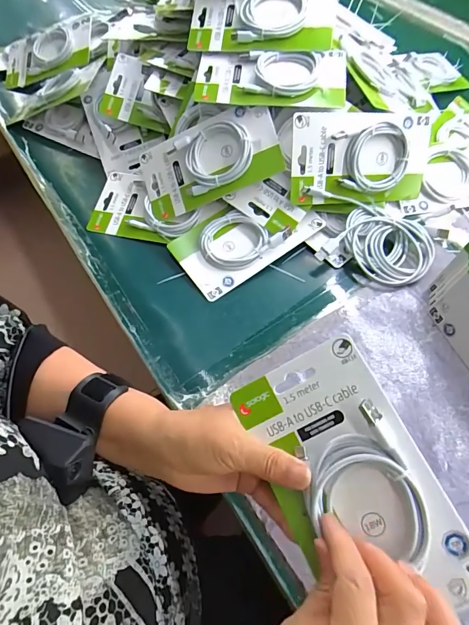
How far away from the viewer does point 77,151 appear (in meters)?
0.60

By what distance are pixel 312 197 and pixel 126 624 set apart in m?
0.43

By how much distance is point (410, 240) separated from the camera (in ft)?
1.54

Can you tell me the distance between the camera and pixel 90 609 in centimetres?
24.0

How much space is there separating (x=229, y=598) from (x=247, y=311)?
1.627 feet

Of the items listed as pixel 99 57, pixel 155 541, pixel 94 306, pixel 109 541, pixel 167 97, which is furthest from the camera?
pixel 94 306

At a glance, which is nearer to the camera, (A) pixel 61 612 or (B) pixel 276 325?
(A) pixel 61 612

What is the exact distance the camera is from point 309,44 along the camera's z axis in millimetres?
464

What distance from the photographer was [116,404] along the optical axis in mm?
302

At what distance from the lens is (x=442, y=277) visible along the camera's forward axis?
0.42 metres

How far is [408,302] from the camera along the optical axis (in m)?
0.43

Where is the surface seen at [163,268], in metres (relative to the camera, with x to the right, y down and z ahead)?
(-0.088, -0.055, 0.469)

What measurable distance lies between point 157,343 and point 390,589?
0.29m

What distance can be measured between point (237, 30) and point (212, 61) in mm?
47

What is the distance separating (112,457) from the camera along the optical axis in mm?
304

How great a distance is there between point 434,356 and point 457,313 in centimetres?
5.0

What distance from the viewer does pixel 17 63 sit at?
690 millimetres

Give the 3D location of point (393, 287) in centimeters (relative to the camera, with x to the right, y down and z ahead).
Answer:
(18.7, -3.0, 44.7)

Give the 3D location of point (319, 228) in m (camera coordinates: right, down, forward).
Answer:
(0.108, -0.106, 0.480)

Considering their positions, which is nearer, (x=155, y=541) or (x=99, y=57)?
(x=155, y=541)

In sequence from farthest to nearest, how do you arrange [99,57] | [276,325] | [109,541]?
[99,57] > [276,325] > [109,541]

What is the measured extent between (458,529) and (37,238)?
1810mm
